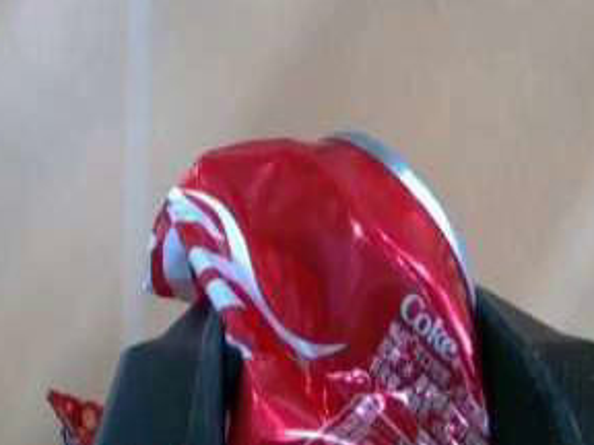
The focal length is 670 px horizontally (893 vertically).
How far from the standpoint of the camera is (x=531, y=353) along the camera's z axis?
107 millimetres

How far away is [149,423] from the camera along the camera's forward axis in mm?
95

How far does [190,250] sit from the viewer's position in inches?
4.79

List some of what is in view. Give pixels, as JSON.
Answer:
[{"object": "crushed red can", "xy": [339, 429]}]

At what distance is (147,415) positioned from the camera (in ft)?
0.32
